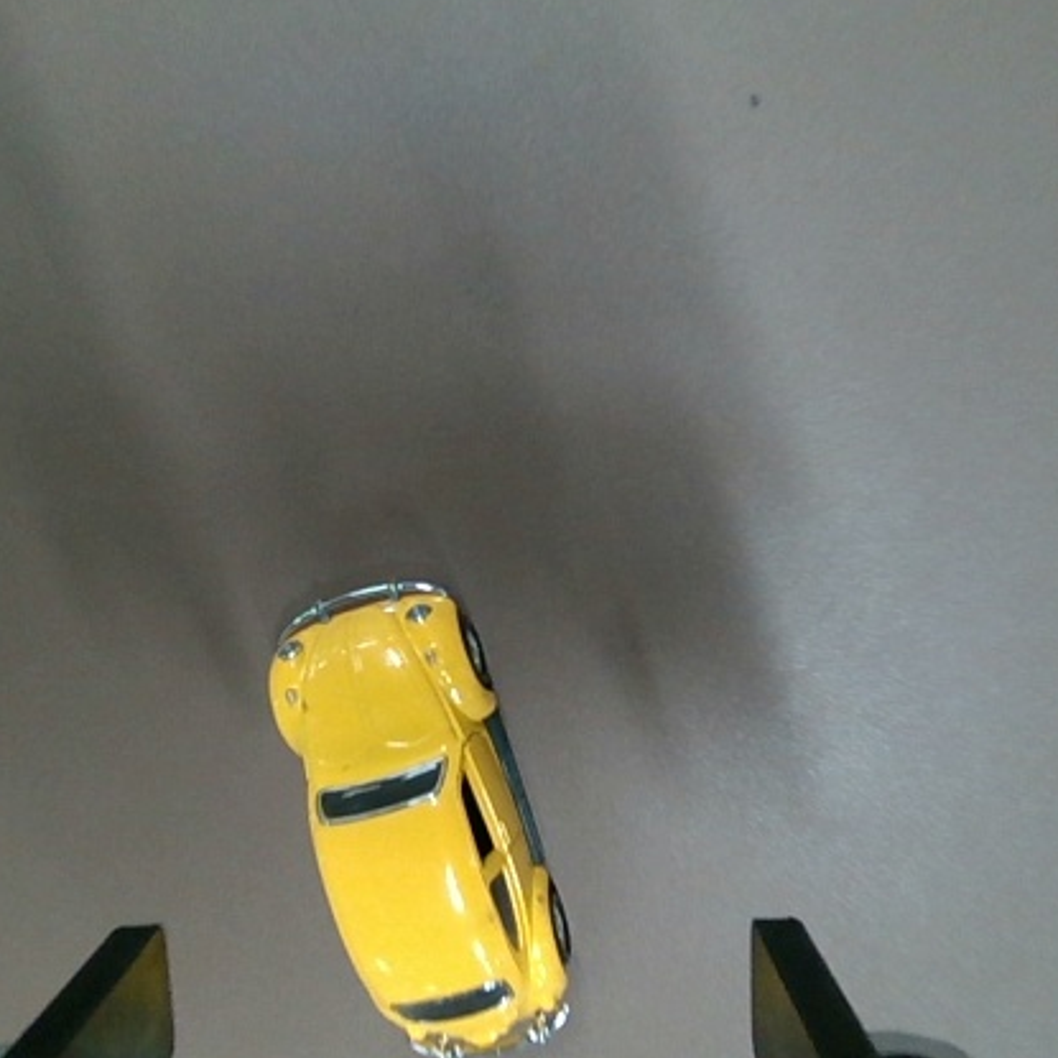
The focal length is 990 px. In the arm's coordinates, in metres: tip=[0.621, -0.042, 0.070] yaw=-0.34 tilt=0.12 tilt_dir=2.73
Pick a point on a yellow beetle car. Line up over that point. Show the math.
Yellow beetle car: pixel (447, 908)
Going straight down, the gripper lands at: (508, 816)
Offset right in the image ≈ -0.012 m
Offset up in the image ≈ -0.015 m
Image right, in the arm's axes = (cos(yaw), sin(yaw)) = (cos(-0.34), sin(-0.34)) = (0.943, -0.333)
Image up, in the arm's axes = (-sin(yaw), cos(yaw)) = (0.333, 0.943)
Move = offset right * image right + offset up * image up = -0.012 * (0.943, -0.333) + (-0.015) * (0.333, 0.943) = (-0.016, -0.010) m
Goal = tip + move = (0.621, -0.042) + (-0.016, -0.010) = (0.605, -0.052) m
Distance to move = sqrt((-0.016)^2 + (-0.010)^2) = 0.019 m
Lined up already (within 0.02 m)? 0.019 < 0.02, so yes
